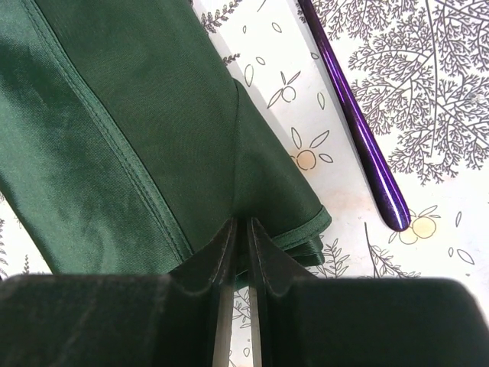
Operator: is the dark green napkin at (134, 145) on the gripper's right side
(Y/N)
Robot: N
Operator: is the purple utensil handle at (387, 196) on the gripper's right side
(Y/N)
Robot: Y
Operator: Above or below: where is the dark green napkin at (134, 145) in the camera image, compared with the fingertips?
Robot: In the camera image, the dark green napkin at (134, 145) is above the fingertips.
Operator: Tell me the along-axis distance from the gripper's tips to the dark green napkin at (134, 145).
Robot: 1.5 inches in the pointing direction.
